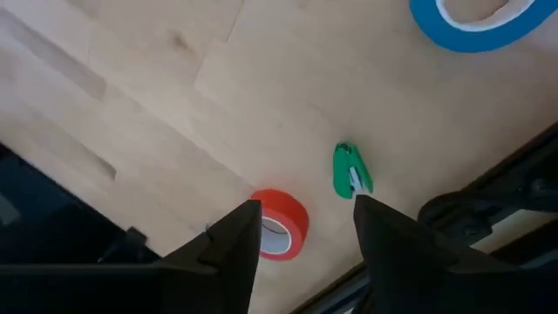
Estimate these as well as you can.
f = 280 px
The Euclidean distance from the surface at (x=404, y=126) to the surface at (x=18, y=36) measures 0.306 m.
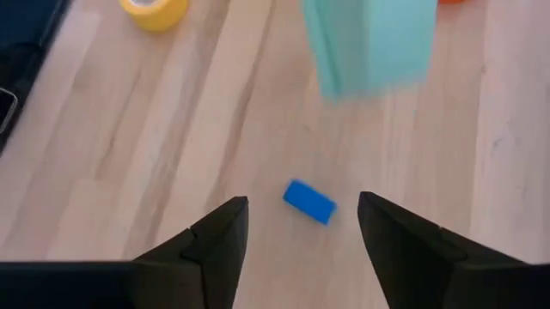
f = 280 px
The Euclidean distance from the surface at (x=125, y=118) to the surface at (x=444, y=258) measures 0.275 m.
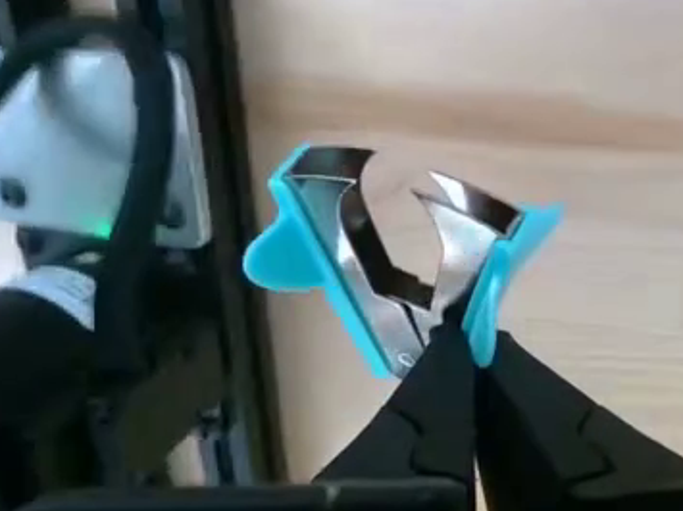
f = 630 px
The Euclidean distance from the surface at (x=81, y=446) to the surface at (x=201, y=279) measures 0.046 m.
